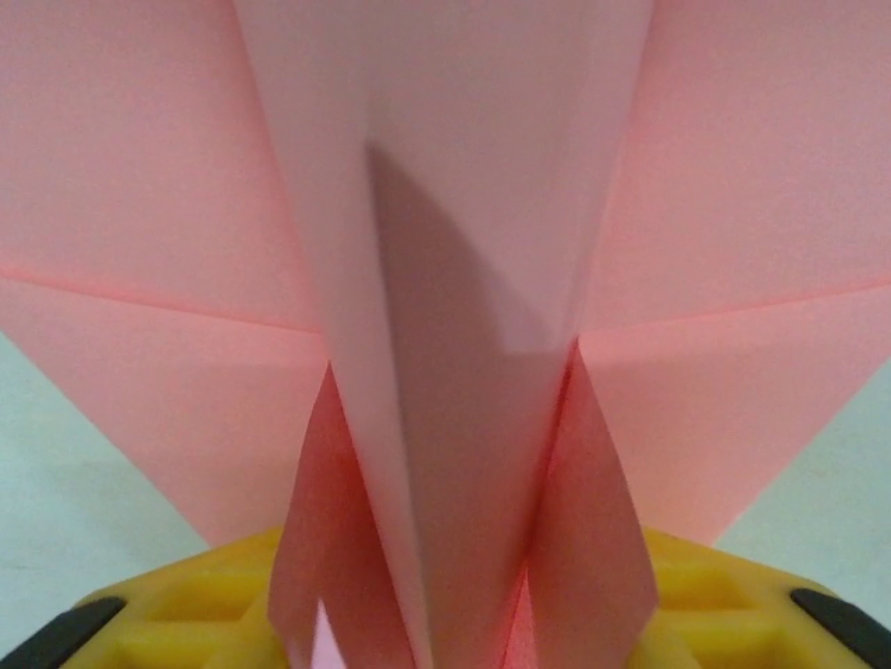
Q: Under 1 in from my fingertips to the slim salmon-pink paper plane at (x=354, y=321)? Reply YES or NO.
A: NO.
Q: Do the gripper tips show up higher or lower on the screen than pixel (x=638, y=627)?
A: Higher.
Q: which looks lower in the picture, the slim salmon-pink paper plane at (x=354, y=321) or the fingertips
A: The fingertips.
